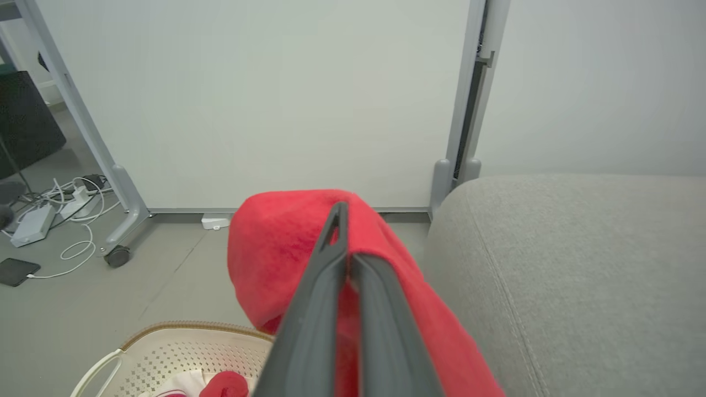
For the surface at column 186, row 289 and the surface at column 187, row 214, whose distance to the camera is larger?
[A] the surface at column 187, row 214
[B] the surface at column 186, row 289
[A] the surface at column 187, row 214
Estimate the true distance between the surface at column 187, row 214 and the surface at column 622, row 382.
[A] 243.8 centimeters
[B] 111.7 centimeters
[B] 111.7 centimeters
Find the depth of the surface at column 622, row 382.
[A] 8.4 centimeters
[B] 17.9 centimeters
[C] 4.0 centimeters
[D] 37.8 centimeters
[B] 17.9 centimeters
